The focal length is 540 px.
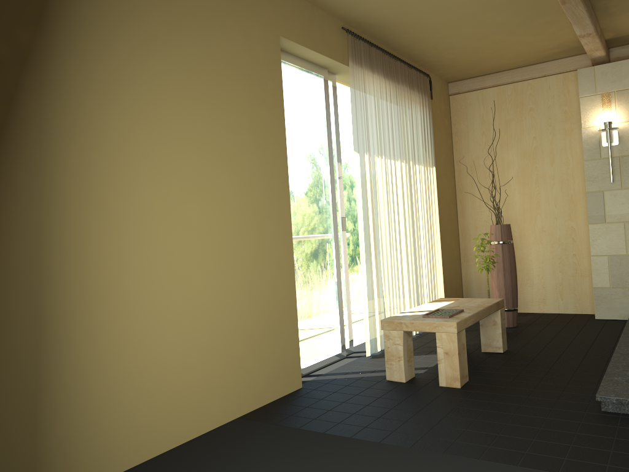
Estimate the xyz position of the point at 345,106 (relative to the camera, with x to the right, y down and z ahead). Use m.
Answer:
(0.43, -1.69, 7.60)

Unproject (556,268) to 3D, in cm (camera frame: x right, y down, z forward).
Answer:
(255, 43, 574)

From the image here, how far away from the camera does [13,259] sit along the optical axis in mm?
2060

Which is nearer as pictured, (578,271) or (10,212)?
(10,212)

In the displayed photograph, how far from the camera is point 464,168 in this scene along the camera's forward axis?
6260 millimetres

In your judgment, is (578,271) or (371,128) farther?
(578,271)

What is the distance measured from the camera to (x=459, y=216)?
20.7 feet

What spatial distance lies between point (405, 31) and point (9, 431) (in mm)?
4017

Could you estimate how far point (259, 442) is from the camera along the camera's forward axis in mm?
2649

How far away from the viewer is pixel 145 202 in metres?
2.59

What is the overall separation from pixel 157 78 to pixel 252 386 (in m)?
1.76

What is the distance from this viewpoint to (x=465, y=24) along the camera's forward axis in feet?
14.9

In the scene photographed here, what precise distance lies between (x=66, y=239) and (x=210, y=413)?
1212 millimetres

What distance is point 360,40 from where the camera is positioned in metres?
4.55

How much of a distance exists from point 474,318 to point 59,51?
2843 mm

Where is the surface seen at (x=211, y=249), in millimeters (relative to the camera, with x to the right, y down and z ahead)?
(-556, 116, 2942)

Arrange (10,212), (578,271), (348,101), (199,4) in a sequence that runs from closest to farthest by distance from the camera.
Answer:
1. (10,212)
2. (199,4)
3. (578,271)
4. (348,101)

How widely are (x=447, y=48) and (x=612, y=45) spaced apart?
67.3 inches

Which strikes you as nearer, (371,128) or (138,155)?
(138,155)

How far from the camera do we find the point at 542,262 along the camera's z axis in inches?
229

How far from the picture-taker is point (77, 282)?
7.46ft

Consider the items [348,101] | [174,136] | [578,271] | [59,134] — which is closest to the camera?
[59,134]

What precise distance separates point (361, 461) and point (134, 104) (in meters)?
1.92
